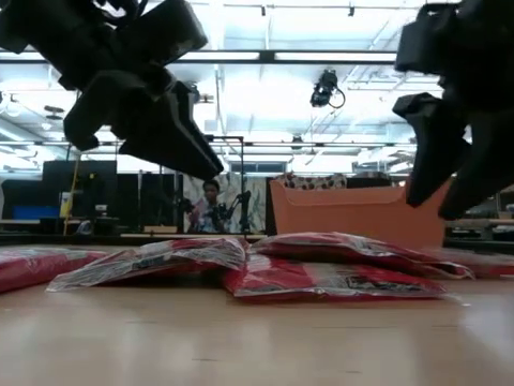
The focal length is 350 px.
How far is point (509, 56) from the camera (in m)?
0.227
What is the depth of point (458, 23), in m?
0.216
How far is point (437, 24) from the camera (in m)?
0.227
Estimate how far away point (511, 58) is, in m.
0.228
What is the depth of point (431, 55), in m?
0.232
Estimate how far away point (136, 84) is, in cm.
20.7
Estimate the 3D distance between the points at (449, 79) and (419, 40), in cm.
5.8
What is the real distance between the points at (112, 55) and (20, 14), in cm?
7.6
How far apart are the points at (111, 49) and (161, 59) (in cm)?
3.9
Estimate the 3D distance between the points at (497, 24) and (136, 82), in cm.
21.9
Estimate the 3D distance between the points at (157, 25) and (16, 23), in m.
0.115
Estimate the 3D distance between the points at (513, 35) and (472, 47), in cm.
3.9
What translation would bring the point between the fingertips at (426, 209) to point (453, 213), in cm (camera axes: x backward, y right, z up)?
2.5, 0.5, -0.2
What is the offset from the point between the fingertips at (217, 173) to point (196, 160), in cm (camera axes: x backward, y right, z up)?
2.4, -1.7, 0.9
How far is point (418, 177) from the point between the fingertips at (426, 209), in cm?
3.1
